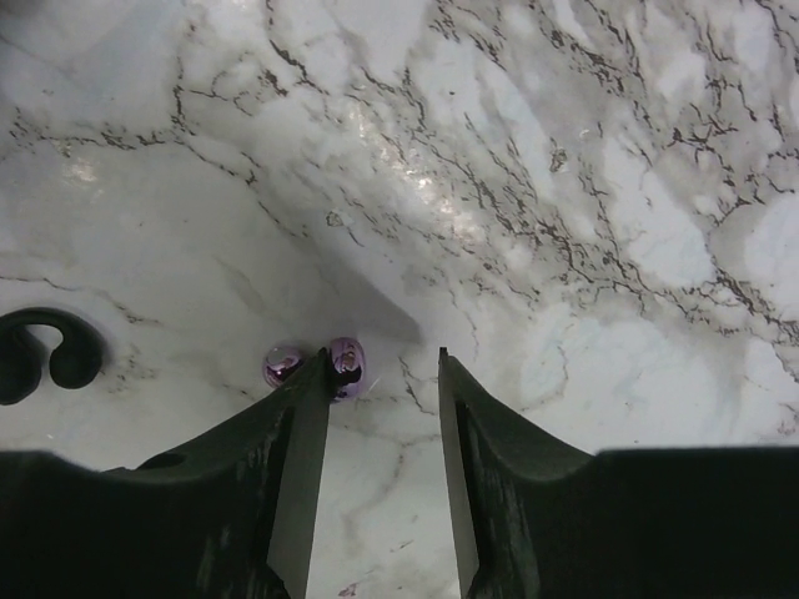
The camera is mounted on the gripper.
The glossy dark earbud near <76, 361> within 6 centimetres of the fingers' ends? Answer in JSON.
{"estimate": false}
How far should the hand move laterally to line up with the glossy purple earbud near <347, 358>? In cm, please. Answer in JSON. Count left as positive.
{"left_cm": 1}
